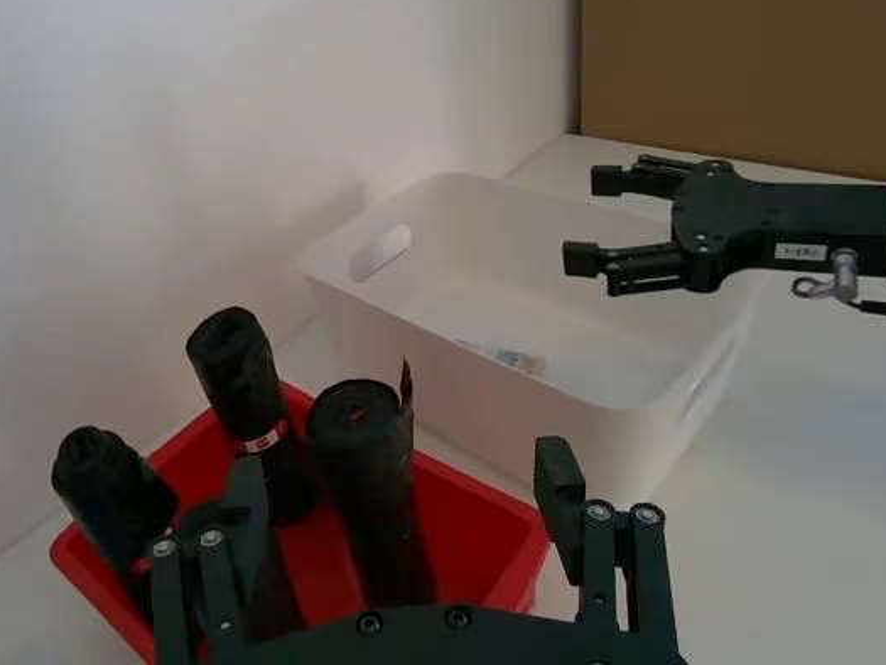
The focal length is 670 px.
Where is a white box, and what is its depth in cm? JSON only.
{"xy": [454, 264], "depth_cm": 65.4}
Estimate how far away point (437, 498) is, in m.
0.398
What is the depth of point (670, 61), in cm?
80.1
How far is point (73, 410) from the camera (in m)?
0.487
